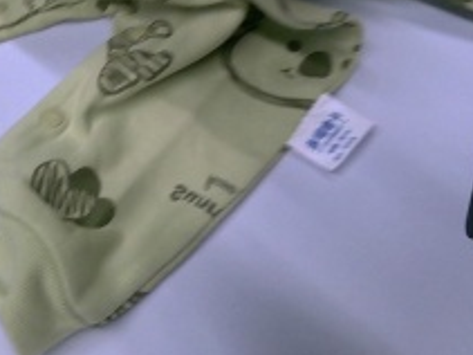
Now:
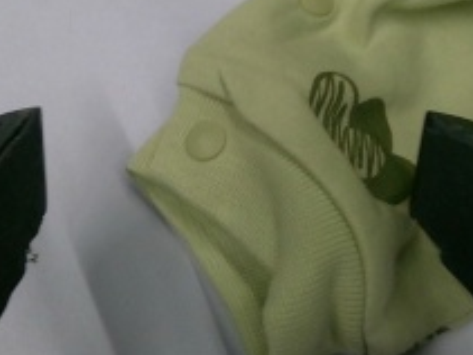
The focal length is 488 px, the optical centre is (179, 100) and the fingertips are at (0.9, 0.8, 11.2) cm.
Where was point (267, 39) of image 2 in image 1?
[15, 152]
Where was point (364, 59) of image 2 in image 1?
[83, 144]
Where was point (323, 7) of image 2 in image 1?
[58, 120]
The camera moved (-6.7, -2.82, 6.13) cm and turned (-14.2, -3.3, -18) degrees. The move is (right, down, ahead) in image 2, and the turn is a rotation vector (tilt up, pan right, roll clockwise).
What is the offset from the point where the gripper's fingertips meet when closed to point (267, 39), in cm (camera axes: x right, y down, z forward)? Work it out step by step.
Same point in image 1: (15, 152)
Lens distortion: small
Corrected for the turn = (15, 152) rotated by (14.2, 3.3, 18) degrees = (54, -17)
Parallax in x = 54 - 267 = -213 px
Pixels from centre = 54 - 179 = -125 px
Depth = (focal length * move right - pixels from centre * move ahead) / parallax = (488 * (-6.7) - (-125) * 6.13) / (-213) = (-3269.6 - (-766.25)) / (-213) = -2503.35 / (-213) = 11.8 cm
Right of the camera = (x - centre x) * depth / focal length = (267 - 179) * 11.8 / 488 = 2.1 cm
Down from the camera = (y - centre y) * depth / focal length = (39 - 100) * 11.8 / 488 = -1.5 cm
Offset = (right, down, depth) - fingertips = (2.1, -1.5, 11.8) - (0.9, 0.8, 11.2) = (1.2, -2.3, 0.6) cm
Would the fingertips close on that exact spot? no
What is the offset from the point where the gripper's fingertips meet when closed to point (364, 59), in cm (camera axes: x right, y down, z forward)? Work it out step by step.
Same point in image 1: (83, 144)
Lens distortion: small
Corrected for the turn = (83, 144) rotated by (14.2, 3.3, 18) degrees = (120, -3)
Parallax in x = 120 - 364 = -244 px
Pixels from centre = 120 - 179 = -59 px
Depth = (focal length * move right - pixels from centre * move ahead) / parallax = (488 * (-6.7) - (-59) * 6.13) / (-244) = (-3269.6 - (-361.67)) / (-244) = -2907.93 / (-244) = 11.9 cm
Right of the camera = (x - centre x) * depth / focal length = (364 - 179) * 11.9 / 488 = 4.5 cm
Down from the camera = (y - centre y) * depth / focal length = (59 - 100) * 11.9 / 488 = -1.0 cm
Offset = (right, down, depth) - fingertips = (4.5, -1.0, 11.9) - (0.9, 0.8, 11.2) = (3.6, -1.8, 0.7) cm
Would the fingertips close on that exact spot? maybe
